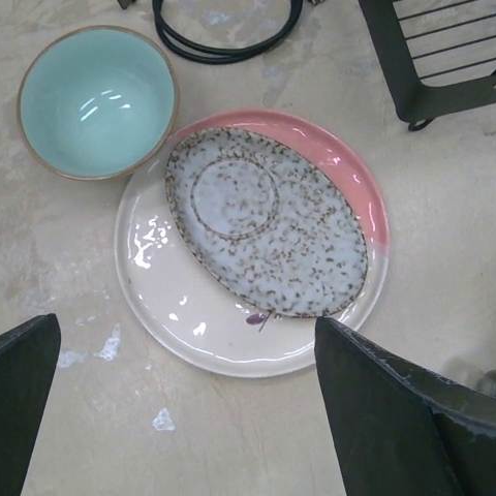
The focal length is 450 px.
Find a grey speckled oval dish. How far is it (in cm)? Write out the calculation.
Pixel: (267, 222)
Edges: (184, 140), (348, 304)
Apparent span = √((348 - 184)² + (304 - 140)²) = 232 px
True span ≈ 17.5 cm
Depth = focal length · true span / apparent span = 450 · 17.5 / 232 = 33.9 cm
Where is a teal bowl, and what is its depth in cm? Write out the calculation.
Pixel: (96, 105)
Edges: (18, 102), (176, 102)
Apparent span = 176 - 18 = 158 px
True span ≈ 11.7 cm
Depth = focal length · true span / apparent span = 450 · 11.7 / 158 = 33.3 cm
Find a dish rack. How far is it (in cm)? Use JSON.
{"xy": [473, 54], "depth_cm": 35.9}
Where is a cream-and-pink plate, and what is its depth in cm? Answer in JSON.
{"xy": [206, 324], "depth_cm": 33.9}
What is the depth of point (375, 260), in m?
0.333
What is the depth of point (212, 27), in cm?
39.1
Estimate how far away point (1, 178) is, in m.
0.385
